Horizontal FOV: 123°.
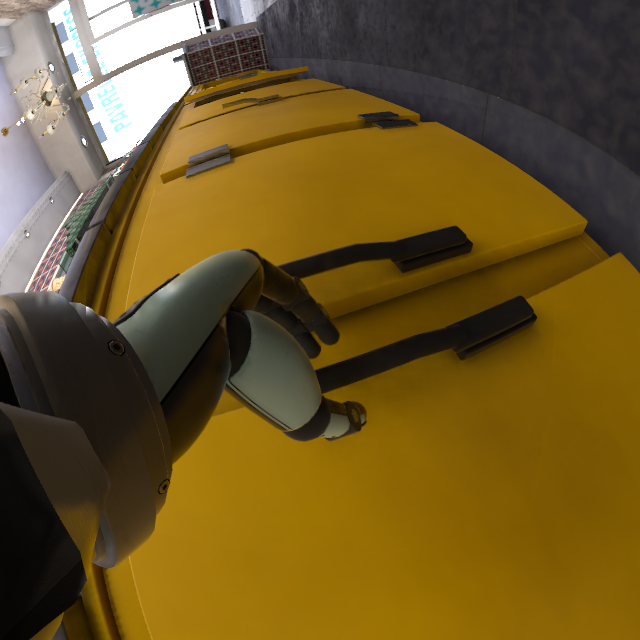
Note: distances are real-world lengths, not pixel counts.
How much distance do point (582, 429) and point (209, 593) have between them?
30.4cm

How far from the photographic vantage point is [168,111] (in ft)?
3.855

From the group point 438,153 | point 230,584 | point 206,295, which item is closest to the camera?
point 206,295

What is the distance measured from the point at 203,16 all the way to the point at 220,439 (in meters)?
8.056

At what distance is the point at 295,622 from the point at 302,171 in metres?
0.535

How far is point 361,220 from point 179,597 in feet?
1.328

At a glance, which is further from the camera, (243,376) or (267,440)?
(267,440)

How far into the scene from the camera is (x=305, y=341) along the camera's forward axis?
0.200 meters

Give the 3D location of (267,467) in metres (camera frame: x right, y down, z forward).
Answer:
(-0.036, 0.102, 0.187)

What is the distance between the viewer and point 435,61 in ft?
2.001

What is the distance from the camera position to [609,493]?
125 millimetres

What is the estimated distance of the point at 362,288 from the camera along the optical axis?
274 millimetres

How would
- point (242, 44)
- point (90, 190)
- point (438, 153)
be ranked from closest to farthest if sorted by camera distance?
point (438, 153) → point (242, 44) → point (90, 190)

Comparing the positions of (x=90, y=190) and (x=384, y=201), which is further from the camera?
(x=90, y=190)

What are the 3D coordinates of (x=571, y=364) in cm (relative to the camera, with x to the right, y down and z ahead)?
(22.4, 4.0, 19.7)

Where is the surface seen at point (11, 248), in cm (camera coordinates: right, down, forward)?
(-262.1, -60.7, 150.0)

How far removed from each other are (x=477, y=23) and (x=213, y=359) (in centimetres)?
90.6

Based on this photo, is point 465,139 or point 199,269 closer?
point 199,269

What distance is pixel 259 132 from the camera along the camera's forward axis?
0.612 metres

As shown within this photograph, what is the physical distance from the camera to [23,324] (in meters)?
0.032

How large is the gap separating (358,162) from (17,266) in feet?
9.415

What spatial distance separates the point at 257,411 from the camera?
0.321ft

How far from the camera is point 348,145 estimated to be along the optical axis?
0.490m
